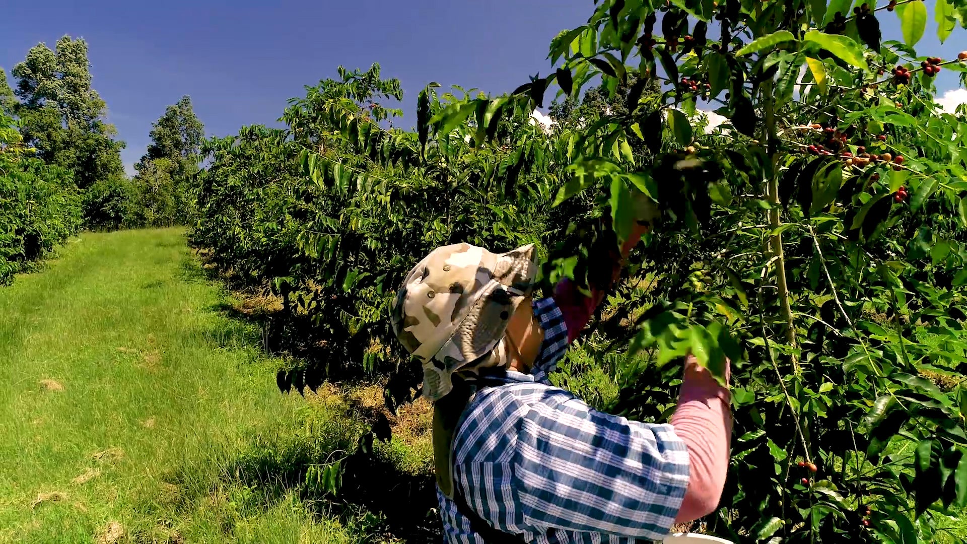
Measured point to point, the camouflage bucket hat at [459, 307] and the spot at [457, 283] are 45 millimetres apart.
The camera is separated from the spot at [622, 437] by 957 millimetres.
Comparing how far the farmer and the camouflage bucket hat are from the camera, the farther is the camouflage bucket hat.
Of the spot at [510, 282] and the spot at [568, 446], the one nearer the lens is the spot at [568, 446].
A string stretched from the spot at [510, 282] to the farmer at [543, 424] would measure 312 millimetres.
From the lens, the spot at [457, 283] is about 1162 millimetres away.
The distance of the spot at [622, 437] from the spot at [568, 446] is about 81 millimetres.
